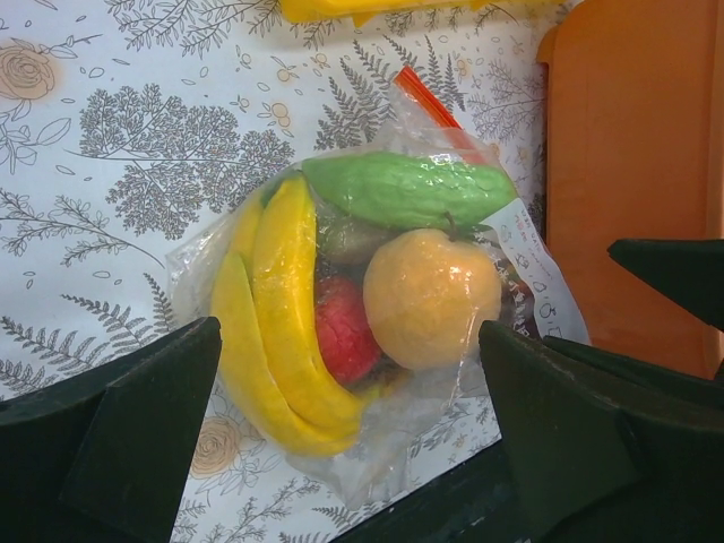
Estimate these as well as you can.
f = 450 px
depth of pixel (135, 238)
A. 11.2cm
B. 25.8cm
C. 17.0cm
B.
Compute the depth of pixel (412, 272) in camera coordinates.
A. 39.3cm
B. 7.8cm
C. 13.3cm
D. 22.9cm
D.
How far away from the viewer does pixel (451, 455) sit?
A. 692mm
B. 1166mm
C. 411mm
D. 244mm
C.
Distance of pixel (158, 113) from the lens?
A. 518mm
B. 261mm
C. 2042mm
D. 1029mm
B.
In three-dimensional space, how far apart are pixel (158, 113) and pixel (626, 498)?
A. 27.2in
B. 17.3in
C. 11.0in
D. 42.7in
C.
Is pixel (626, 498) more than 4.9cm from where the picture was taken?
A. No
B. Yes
B.
